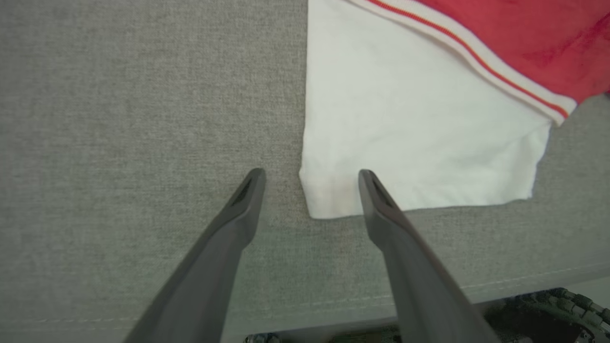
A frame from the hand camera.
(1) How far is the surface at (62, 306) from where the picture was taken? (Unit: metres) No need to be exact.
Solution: 0.10 m
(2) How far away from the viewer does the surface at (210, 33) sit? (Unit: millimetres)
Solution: 116 mm
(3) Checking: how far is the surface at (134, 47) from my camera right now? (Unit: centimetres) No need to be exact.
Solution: 11 cm
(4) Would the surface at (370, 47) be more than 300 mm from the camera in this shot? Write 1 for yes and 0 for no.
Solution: 0
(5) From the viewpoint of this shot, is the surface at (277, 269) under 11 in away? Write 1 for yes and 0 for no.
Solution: 1
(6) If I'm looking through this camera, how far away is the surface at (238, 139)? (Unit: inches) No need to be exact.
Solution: 4 in
